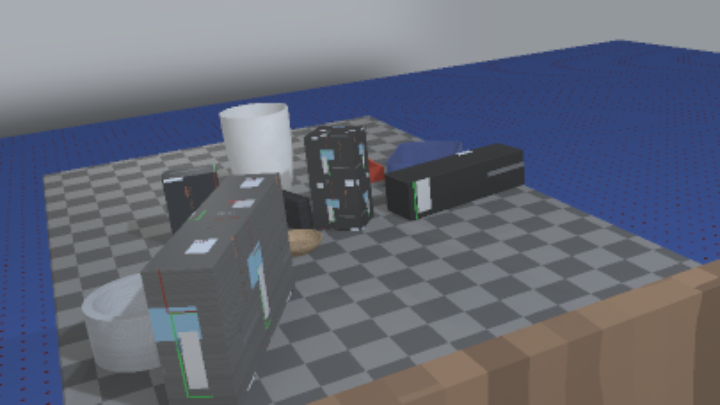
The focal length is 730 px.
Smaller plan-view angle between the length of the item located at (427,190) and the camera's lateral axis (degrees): 31
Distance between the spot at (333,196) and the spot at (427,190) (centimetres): 11.3
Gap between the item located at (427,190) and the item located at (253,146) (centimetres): 13.5
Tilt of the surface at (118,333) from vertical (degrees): 0
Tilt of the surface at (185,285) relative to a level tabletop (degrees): 90
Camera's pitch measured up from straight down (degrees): 70
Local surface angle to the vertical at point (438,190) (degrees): 0
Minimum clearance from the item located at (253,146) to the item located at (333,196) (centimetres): 7.0
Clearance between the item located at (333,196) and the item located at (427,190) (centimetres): 2.3
